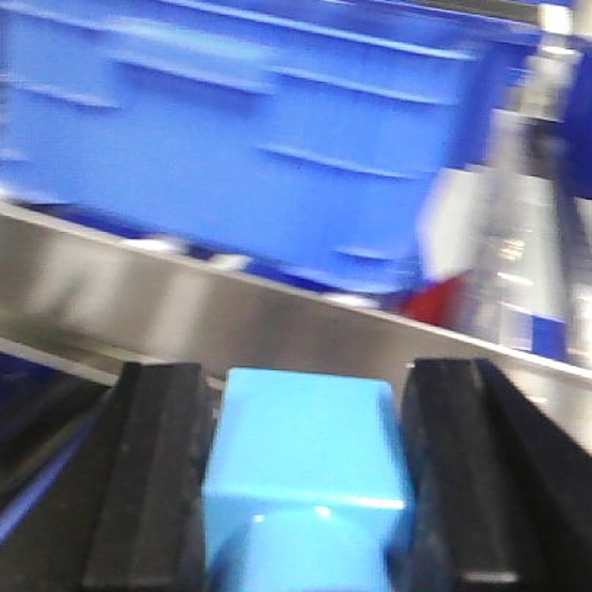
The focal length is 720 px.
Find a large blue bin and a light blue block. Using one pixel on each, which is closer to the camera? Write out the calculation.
Large blue bin: at (283, 136), depth ≈ 46.0 cm
Light blue block: at (309, 505), depth ≈ 9.6 cm
Comparison: 9.6 < 46.0
Answer: light blue block
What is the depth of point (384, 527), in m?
0.095
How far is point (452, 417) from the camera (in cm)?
10.0
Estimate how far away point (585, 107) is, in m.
0.925
